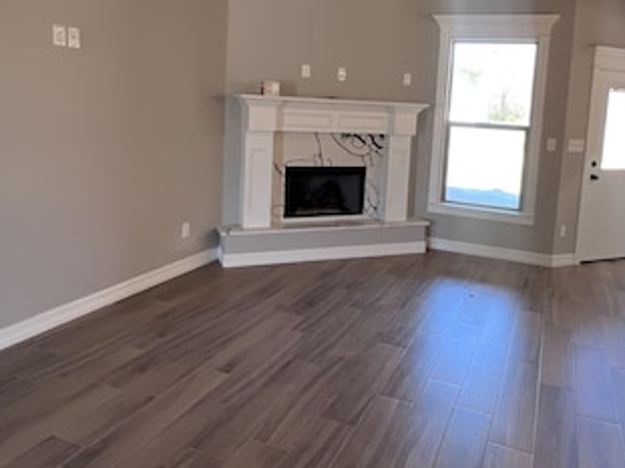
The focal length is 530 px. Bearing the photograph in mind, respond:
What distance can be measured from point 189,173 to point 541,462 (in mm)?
3293

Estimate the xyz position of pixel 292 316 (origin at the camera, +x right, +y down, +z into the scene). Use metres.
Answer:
(-0.12, 0.53, 3.84)

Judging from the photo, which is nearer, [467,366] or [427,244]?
[467,366]

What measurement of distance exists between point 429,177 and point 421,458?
3.49m

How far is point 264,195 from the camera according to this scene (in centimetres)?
489

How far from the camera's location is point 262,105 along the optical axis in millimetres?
4604

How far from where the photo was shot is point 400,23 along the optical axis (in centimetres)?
503

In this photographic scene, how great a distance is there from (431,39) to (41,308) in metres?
4.06

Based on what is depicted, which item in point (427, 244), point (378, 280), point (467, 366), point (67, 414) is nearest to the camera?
point (67, 414)

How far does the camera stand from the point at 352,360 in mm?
3252

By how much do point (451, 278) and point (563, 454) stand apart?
2.34 metres

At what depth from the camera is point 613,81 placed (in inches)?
192

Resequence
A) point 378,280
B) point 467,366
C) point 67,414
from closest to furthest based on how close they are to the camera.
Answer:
point 67,414, point 467,366, point 378,280

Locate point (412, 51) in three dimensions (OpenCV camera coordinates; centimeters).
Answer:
(103, -187, 513)

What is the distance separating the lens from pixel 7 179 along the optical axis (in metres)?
3.11

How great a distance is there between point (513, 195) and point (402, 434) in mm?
3384

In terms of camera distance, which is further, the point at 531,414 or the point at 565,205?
the point at 565,205

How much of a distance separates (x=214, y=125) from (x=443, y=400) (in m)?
3.01

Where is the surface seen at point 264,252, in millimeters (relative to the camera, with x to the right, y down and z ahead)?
(-407, 123, 4941)

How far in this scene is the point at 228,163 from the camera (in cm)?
492

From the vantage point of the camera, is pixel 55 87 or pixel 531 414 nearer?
pixel 531 414

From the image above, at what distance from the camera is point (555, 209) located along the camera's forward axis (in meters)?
5.03

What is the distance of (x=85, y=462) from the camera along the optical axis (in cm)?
242
